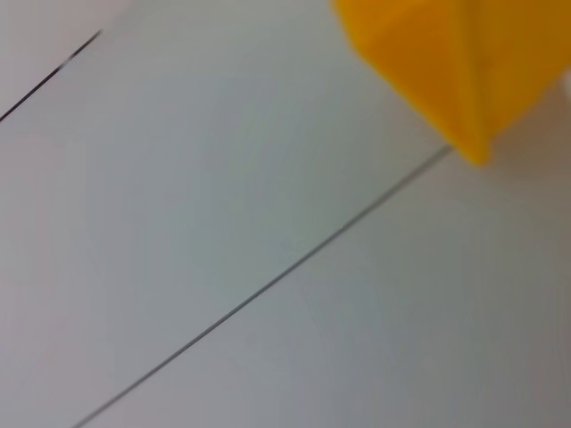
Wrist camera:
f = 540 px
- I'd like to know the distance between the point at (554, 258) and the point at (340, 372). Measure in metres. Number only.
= 0.165
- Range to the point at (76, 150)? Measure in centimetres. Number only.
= 60.6
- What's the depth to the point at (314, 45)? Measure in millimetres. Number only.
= 521
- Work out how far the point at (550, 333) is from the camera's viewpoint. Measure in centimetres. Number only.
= 34.9
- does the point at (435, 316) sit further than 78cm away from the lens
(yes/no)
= No
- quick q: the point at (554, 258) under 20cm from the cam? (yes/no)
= No
